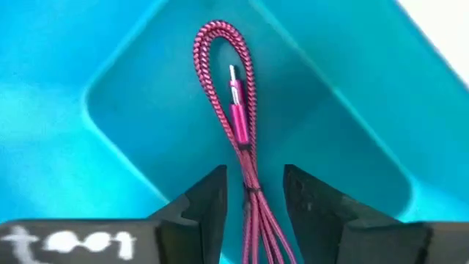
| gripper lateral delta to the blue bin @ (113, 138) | 8.4 centimeters left |
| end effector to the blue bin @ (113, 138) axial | 3.6 centimeters |
